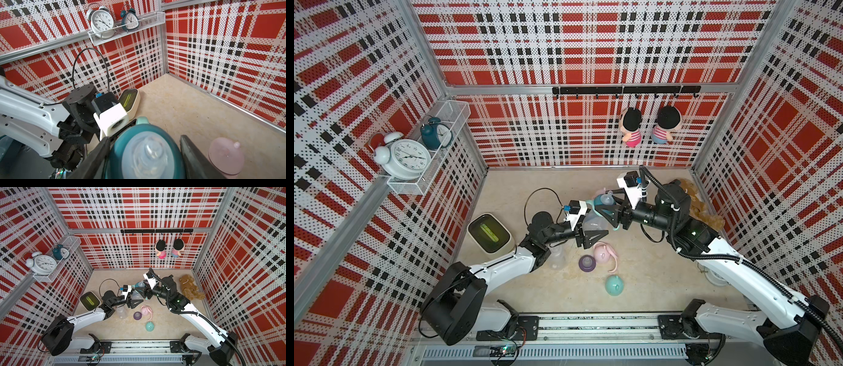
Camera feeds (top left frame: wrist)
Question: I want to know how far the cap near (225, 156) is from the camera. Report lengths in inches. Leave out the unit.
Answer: 8.9

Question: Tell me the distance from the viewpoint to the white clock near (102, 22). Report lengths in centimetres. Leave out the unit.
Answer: 48.3

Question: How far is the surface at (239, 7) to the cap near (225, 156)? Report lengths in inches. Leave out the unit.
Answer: 19.1

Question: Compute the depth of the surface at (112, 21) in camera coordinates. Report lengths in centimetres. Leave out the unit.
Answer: 48.9

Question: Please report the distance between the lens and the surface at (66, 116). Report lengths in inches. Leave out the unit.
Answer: 9.8

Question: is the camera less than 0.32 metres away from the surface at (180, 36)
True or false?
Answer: false

